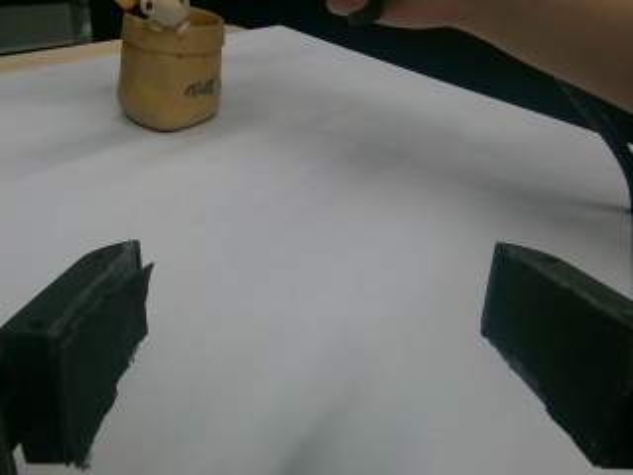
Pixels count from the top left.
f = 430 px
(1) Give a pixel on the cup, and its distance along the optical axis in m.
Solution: (169, 76), 0.30 meters
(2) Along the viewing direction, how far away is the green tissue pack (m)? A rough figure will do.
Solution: I don't see a green tissue pack.
